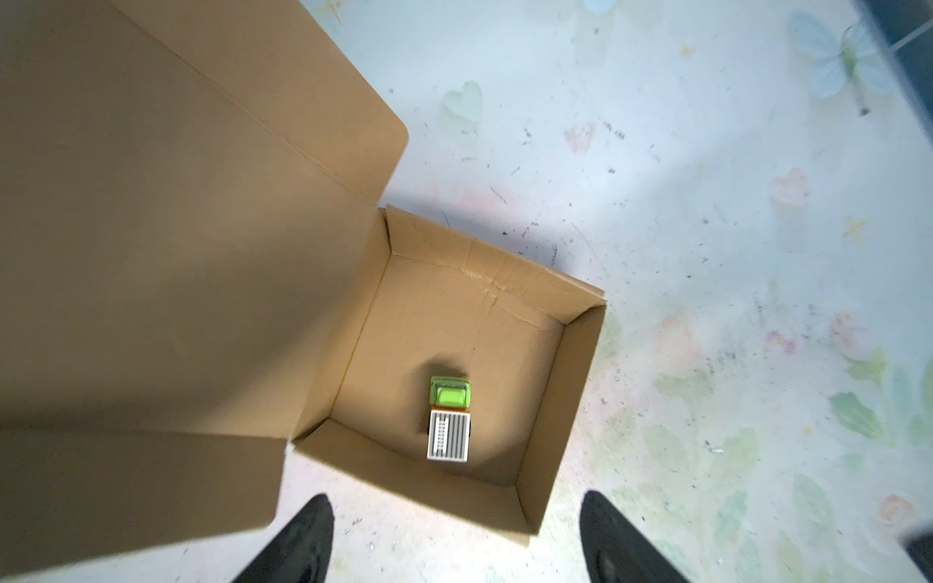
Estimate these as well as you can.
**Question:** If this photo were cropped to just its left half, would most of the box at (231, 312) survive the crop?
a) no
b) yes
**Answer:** b

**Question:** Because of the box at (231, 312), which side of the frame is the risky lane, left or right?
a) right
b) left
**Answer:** b

